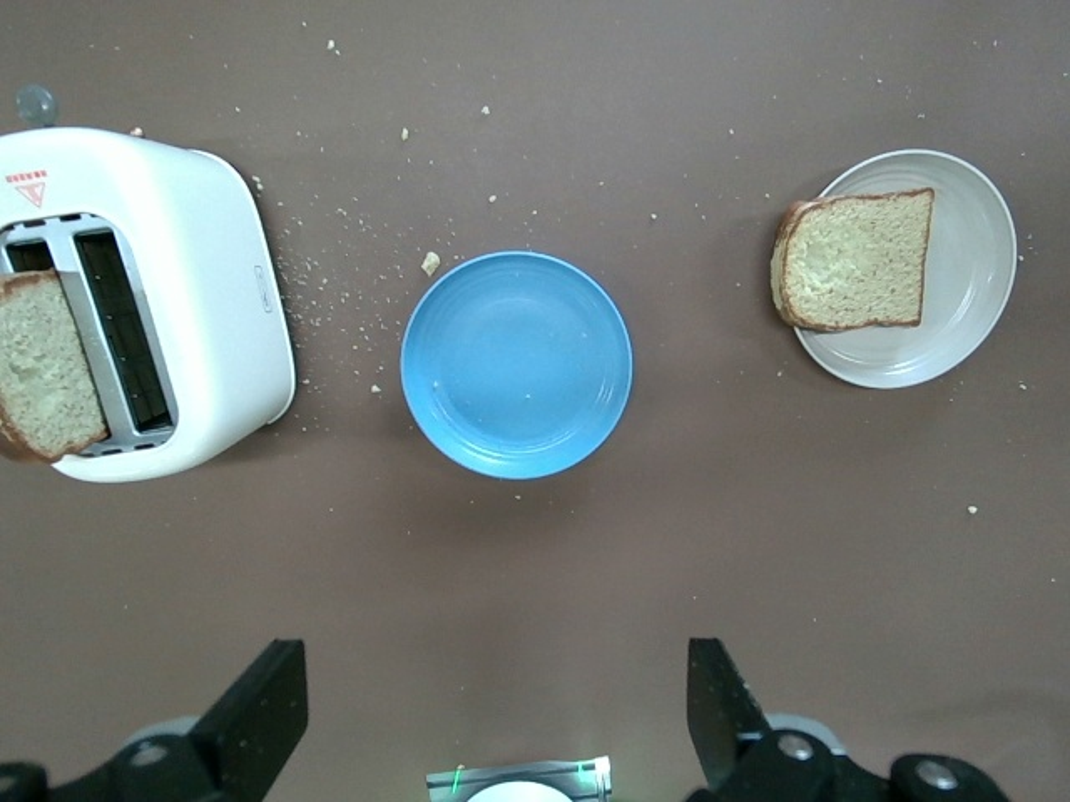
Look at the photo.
> The slice or the plate at <514, 346>: which is more compact in the real world?
[1] the plate
[2] the slice
2
> In the photo, does the slice lie right or left of the plate at <514, 346>?
[1] left
[2] right
2
> Which way across the photo must the plate at <514, 346> be dragged so that it reaches the toaster? Pick right or left.
[1] left
[2] right
1
> Does moving the plate at <514, 346> to where the toaster is mean moving it farther from the camera or closer to the camera?
[1] farther
[2] closer
2
